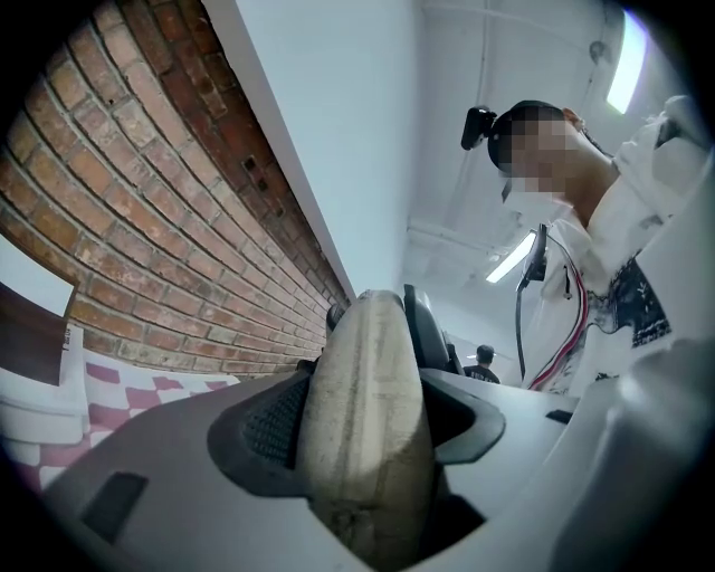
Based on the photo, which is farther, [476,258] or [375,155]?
[476,258]

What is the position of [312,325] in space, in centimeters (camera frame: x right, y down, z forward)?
(-28.5, 23.1, 105.0)

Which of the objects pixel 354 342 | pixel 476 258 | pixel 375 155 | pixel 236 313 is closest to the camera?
pixel 354 342

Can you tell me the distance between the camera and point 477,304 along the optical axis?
121.98 inches

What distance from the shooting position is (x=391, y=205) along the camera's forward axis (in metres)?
1.17

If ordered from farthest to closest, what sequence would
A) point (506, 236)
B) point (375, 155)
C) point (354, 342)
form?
point (506, 236)
point (375, 155)
point (354, 342)

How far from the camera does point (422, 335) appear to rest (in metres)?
0.13

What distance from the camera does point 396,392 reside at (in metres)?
0.08

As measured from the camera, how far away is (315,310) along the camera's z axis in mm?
1019

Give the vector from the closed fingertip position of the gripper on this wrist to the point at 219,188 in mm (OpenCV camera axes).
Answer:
(-357, -313, 210)

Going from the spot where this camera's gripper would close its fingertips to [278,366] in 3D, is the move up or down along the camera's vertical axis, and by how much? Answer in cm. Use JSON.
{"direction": "down", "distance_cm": 38.0}

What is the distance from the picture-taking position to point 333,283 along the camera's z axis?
1112mm

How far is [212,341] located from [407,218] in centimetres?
204.9

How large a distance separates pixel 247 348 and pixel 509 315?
13.856ft

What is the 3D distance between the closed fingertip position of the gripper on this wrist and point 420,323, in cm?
5.1

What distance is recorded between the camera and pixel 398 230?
65.49 inches

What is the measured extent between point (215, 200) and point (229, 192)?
1.82 inches

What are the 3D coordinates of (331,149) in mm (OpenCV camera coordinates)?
(-79, -435, 429)

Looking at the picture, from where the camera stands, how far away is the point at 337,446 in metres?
0.06

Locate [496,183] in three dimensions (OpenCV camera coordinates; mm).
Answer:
(1440, -1094, 1268)

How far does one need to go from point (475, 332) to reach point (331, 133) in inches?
167.50

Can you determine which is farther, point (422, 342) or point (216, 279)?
point (216, 279)

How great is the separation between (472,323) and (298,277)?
3.71 m

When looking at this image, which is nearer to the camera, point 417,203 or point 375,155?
point 375,155

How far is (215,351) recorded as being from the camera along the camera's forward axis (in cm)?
45.7

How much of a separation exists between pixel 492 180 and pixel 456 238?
815mm

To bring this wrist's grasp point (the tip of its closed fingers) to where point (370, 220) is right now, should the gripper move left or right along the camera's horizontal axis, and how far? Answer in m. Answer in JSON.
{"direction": "right", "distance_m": 0.070}
